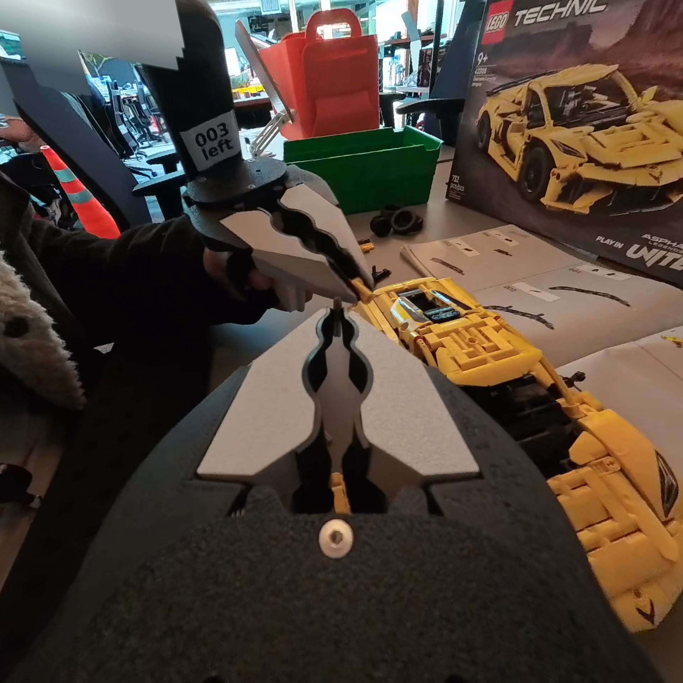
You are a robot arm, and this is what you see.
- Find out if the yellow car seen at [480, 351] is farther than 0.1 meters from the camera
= yes
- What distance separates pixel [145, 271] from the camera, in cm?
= 27.9
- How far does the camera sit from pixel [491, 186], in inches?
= 18.7
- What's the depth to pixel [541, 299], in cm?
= 30.8
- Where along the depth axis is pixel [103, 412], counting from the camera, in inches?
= 9.5
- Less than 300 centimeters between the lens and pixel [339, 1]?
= no
